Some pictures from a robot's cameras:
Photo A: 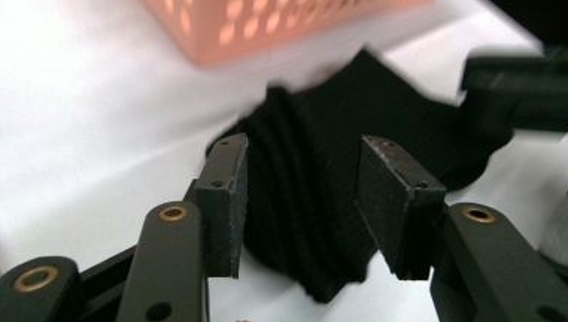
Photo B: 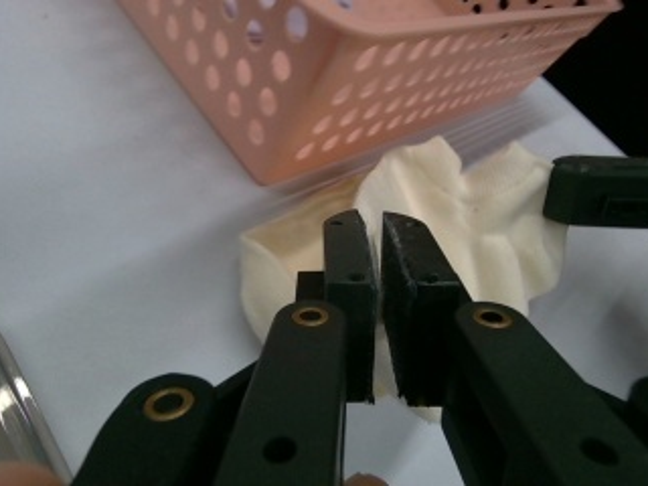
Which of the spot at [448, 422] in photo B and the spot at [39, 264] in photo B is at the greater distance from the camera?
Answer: the spot at [39, 264] in photo B
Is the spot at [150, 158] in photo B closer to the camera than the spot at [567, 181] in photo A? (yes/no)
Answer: yes
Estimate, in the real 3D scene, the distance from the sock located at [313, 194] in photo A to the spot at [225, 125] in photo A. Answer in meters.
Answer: ~0.057 m
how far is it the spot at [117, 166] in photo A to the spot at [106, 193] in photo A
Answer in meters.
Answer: ~0.012 m
